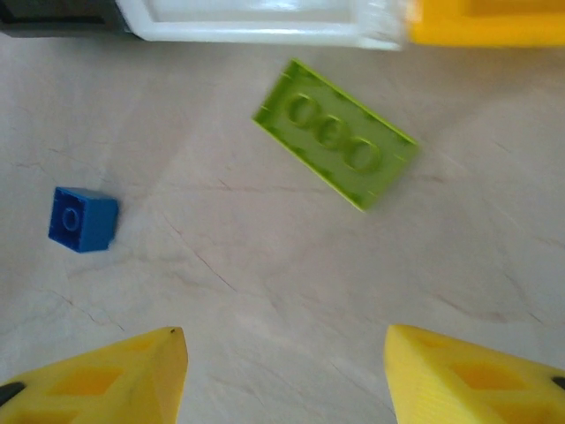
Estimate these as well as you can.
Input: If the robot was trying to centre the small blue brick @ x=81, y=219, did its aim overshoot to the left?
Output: no
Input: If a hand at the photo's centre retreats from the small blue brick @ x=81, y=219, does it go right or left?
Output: right
